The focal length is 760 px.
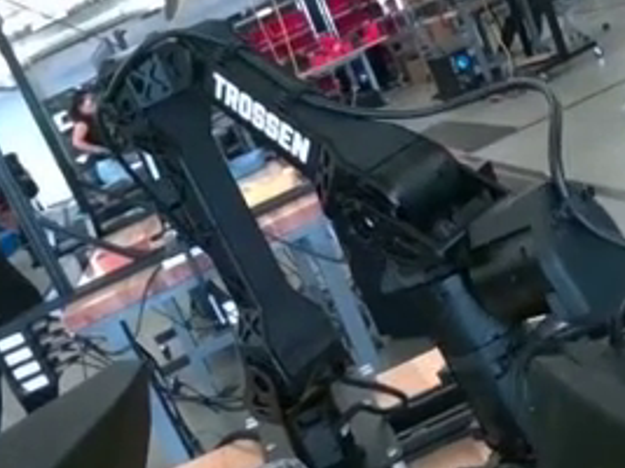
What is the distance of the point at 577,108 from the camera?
531.7 centimetres

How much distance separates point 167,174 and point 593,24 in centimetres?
602.5

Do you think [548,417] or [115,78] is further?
[115,78]

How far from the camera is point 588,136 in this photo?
4.741 metres

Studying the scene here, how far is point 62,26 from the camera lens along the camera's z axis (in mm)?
5039

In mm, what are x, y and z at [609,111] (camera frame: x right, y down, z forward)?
(1932, -798, 5047)

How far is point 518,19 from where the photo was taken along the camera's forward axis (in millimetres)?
5693

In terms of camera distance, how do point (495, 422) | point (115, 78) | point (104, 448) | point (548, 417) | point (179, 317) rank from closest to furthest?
point (104, 448) → point (548, 417) → point (495, 422) → point (115, 78) → point (179, 317)

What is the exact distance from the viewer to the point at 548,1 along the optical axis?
18.668 feet

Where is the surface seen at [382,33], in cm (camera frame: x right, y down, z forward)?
(49.7, -143.4, 552.8)

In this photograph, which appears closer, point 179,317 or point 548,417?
point 548,417

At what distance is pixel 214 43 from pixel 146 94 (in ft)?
0.254

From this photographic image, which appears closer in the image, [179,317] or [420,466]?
[420,466]

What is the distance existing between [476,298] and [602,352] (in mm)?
79

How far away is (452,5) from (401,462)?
5353 millimetres

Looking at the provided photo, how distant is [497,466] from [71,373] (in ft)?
5.595

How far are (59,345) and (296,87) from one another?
159.2 cm

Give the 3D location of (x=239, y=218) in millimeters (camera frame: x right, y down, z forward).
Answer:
(-61, -12, 631)

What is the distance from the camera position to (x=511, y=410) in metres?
0.457

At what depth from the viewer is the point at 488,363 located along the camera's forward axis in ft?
1.502

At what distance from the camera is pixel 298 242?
200.5 cm

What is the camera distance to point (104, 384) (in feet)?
0.301

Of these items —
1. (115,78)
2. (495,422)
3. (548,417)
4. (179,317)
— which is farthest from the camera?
(179,317)
